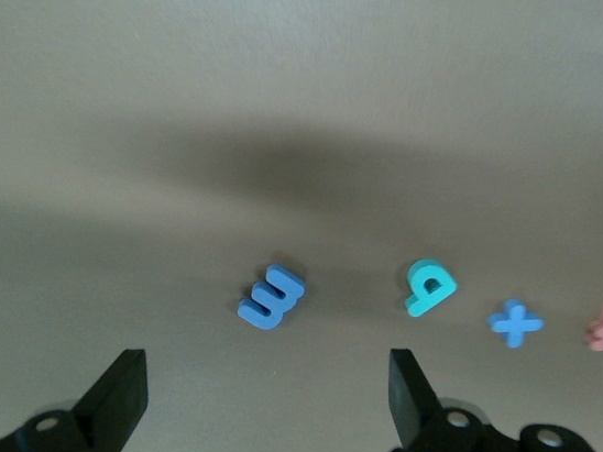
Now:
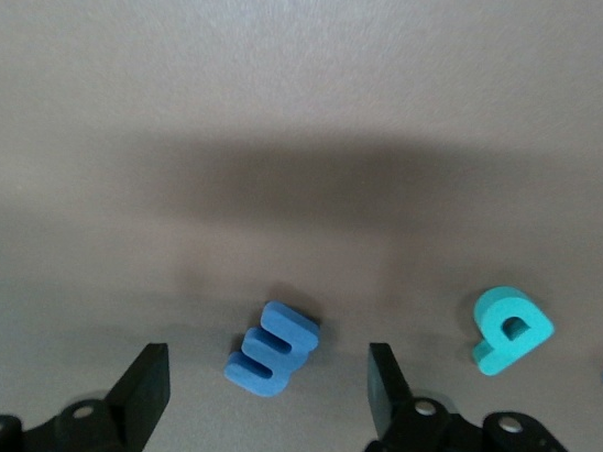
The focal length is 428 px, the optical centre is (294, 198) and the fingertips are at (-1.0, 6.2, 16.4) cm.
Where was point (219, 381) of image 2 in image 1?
[233, 318]
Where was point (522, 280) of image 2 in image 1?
[438, 255]
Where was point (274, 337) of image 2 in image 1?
[274, 288]
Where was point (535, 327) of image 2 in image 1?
[445, 285]
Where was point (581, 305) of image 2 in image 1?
[475, 271]
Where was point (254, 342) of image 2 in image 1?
[260, 291]
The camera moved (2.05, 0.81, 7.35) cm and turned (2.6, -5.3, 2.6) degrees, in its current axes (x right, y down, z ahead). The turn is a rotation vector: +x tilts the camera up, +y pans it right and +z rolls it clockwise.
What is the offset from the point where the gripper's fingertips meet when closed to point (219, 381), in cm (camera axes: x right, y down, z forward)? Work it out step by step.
Match in image 1: (233, 318)
Lens distortion: small
With the camera's turn undone = (233, 318) rotated by (-2.6, 5.3, -2.6) degrees = (278, 340)
Parallax in x = 278 - 219 = 59 px
Pixels from centre = 278 - 294 = -16 px
Depth = (focal length × move right - pixels from centre × move ahead) / parallax = (428 × 2.05 - (-16) × 7.35) / 59 = (877.4 - (-117.6)) / 59 = 995 / 59 = 16.9 cm
Right of the camera = (x - centre x) × depth / focal length = (219 - 294) × 16.9 / 428 = -3.0 cm
Down from the camera = (y - centre y) × depth / focal length = (381 - 198) × 16.9 / 428 = 7.2 cm
From the fingertips = (right, down, depth) - fingertips = (-3.0, 7.2, 16.9) - (-1.0, 6.2, 16.4) = (-2.0, 1.0, 0.5) cm
Between the fingers? maybe
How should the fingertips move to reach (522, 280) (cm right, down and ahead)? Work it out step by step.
Match in image 1: (438, 255)
Lens distortion: small
With the camera's turn undone = (438, 255) rotated by (-2.6, 5.3, -2.6) degrees = (488, 270)
Parallax in x = 488 - 522 = -34 px
Pixels from centre = 488 - 294 = 194 px
Depth = (focal length × move right - pixels from centre × move ahead) / parallax = (428 × 2.05 - 194 × 7.35) / (-34) = (877.4 - 1425.9) / (-34) = -548.5 / (-34) = 16.1 cm
Right of the camera = (x - centre x) × depth / focal length = (522 - 294) × 16.1 / 428 = 8.6 cm
Down from the camera = (y - centre y) × depth / focal length = (280 - 198) × 16.1 / 428 = 3.1 cm
From the fingertips = (right, down, depth) - fingertips = (8.6, 3.1, 16.1) - (-1.0, 6.2, 16.4) = (9.6, -3.1, -0.3) cm
Between the fingers? no
